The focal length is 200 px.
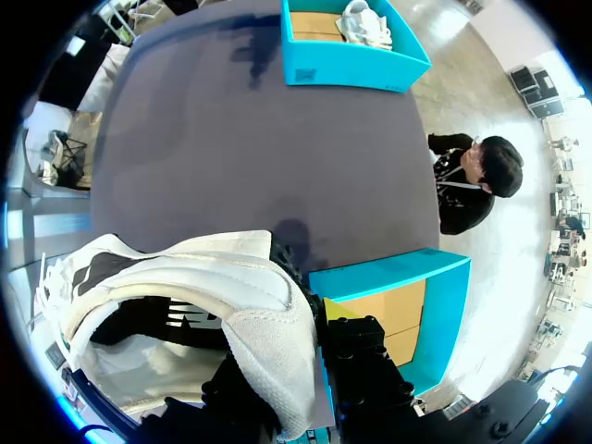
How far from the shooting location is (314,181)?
37.1cm

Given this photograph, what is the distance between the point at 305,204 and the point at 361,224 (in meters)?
0.12

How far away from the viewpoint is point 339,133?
14.53 inches

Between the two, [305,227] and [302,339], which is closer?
[302,339]

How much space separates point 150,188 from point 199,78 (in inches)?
11.64

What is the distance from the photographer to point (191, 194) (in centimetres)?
34.3

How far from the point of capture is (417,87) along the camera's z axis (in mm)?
1224

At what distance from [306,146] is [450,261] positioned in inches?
13.90

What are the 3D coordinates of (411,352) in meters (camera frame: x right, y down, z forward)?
(0.300, 0.369, 0.428)

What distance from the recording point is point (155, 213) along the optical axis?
0.33 meters

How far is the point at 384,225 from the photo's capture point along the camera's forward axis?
39.3 centimetres

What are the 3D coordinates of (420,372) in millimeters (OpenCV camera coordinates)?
(318, 414, 372)

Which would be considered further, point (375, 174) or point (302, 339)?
point (375, 174)

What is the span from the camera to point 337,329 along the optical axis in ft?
0.26

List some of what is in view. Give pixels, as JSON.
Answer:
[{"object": "heel collar", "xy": [205, 320]}]

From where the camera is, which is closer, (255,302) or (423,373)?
(255,302)

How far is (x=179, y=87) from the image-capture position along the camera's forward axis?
31.2cm

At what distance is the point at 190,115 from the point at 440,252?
63.3 cm
